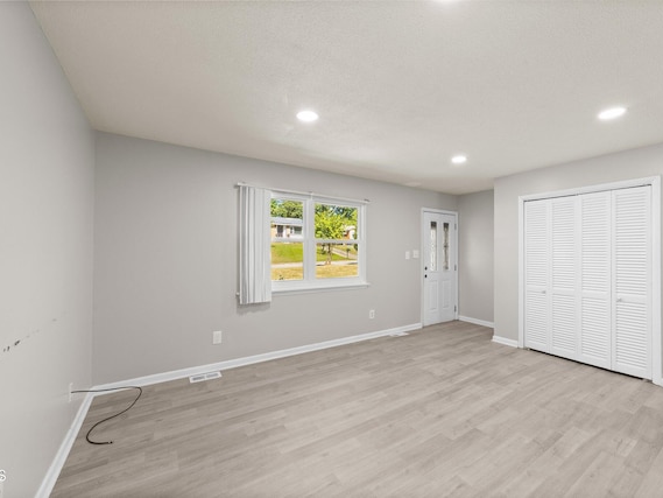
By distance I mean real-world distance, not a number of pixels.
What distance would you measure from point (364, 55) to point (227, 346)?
323cm

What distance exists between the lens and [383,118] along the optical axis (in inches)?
104

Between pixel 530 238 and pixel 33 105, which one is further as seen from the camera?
pixel 530 238

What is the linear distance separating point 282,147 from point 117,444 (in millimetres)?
2913

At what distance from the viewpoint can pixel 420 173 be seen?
4.44 meters

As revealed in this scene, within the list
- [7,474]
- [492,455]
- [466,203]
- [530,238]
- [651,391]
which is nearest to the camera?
[7,474]

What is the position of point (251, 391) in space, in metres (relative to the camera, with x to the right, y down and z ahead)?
(-0.78, 1.38, 3.02)

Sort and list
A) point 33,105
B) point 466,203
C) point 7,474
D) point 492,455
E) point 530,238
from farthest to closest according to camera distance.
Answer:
point 466,203, point 530,238, point 492,455, point 33,105, point 7,474

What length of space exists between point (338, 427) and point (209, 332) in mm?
1875

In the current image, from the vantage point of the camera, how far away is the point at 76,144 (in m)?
2.38

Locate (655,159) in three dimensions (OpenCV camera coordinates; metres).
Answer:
(3.37, -0.93, 3.11)

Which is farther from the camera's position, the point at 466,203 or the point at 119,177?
the point at 466,203

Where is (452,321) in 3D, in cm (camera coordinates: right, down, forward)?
(236, 140, 593)

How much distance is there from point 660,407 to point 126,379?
492 centimetres

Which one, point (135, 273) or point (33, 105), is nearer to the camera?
point (33, 105)

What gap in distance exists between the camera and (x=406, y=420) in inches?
97.1

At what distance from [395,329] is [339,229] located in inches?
77.2

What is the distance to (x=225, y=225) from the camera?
363 centimetres

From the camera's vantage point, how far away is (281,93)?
2253 millimetres

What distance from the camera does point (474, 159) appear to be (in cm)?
372

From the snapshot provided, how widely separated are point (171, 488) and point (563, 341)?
4.40 meters

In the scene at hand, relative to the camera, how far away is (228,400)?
2841 millimetres

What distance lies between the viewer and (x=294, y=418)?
253 centimetres
